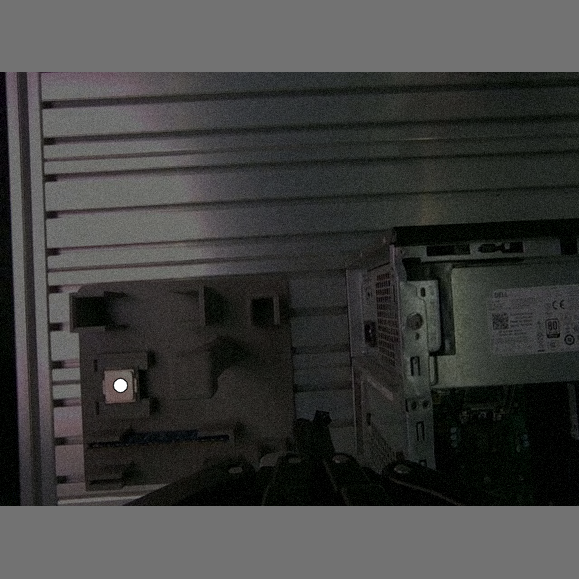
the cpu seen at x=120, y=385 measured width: 35 millimeters.
